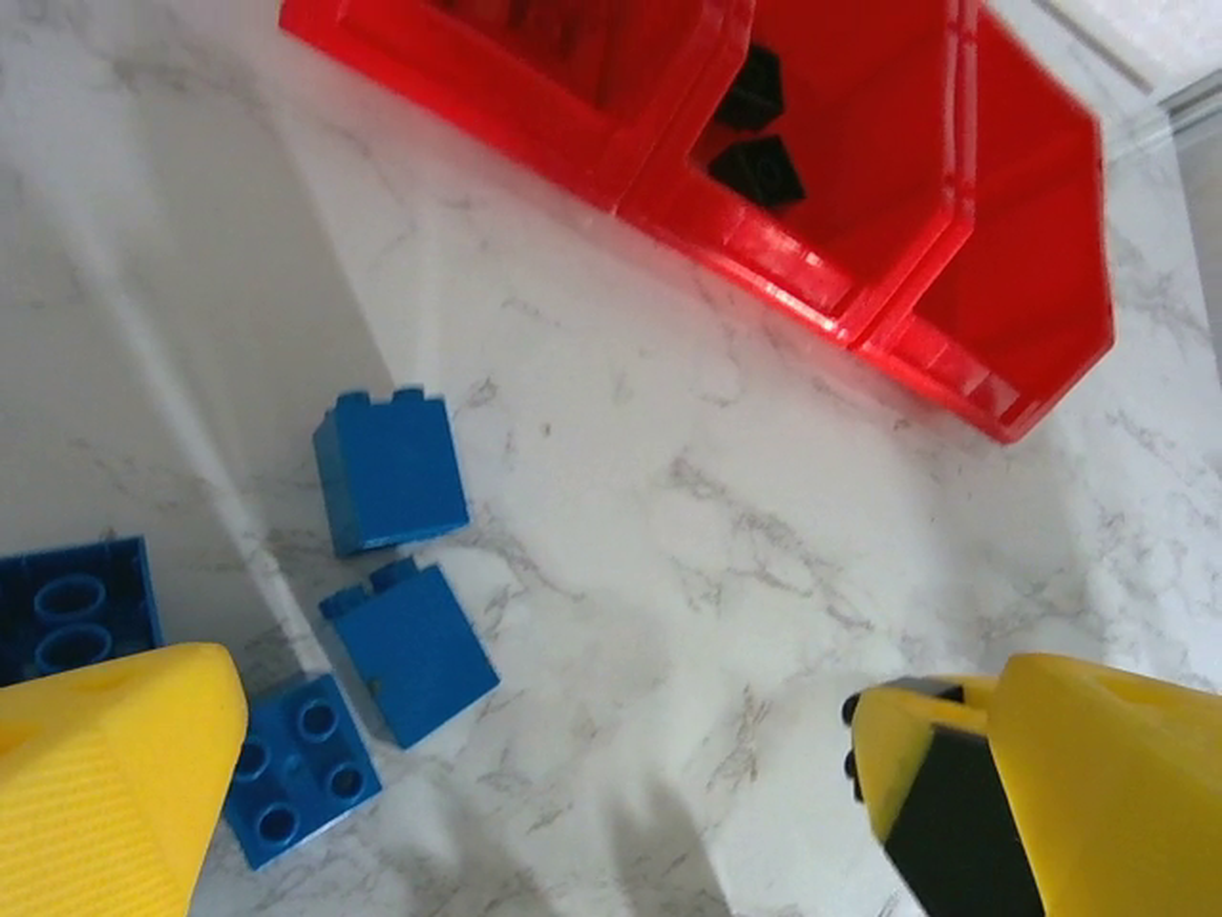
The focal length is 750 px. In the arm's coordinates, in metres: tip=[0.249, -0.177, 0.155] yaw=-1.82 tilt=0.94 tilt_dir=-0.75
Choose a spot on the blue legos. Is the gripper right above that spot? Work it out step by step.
Blue legos: at (394, 467)
Where the gripper would land: (367, 672)
Gap right in the picture ≈ 0.003 m
Gap up in the picture ≈ 0.054 m
Picture right, in the arm's axes = (cos(yaw), sin(yaw)) = (cos(-1.82), sin(-1.82)) = (-0.247, -0.969)
Picture up, in the arm's axes = (-sin(yaw), cos(yaw)) = (0.969, -0.247)
Move = gap right · picture right + gap up · picture up = 0.003 · (-0.247, -0.969) + 0.054 · (0.969, -0.247) = (0.052, -0.016) m
New position = tip + move = (0.249, -0.177) + (0.052, -0.016) = (0.301, -0.193) m
Length of the move = √(0.052² + (-0.016)²) = 0.054 m
Lined up (within 0.02 m)? 0.054 ≥ 0.02, so no
